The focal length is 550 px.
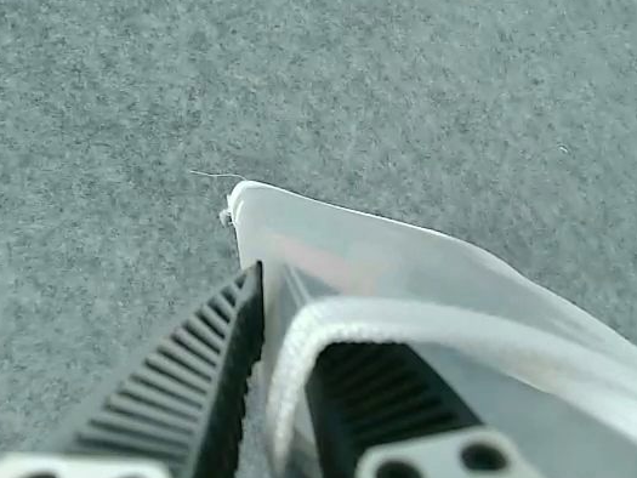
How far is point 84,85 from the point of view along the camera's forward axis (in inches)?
11.73

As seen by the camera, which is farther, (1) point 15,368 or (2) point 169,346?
(1) point 15,368

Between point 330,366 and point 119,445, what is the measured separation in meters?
0.038

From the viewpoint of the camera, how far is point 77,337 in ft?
0.879

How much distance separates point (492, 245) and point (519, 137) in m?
0.076

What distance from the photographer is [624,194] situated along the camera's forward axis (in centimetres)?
35.8

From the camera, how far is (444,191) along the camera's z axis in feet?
1.096

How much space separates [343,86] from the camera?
0.334 m

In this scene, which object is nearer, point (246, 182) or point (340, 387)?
point (340, 387)

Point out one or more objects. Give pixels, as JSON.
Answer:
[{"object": "white zipper band", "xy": [445, 328]}]

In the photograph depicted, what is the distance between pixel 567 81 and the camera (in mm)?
368

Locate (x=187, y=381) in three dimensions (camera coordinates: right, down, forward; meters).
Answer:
(-0.022, 0.024, 0.095)

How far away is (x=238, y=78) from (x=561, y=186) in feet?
0.703

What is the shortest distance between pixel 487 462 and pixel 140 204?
247 millimetres

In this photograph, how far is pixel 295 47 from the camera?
333 millimetres

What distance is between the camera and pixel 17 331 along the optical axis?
262mm

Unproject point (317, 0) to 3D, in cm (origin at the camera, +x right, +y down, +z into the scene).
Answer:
(-0.1, -15.1, 34.3)
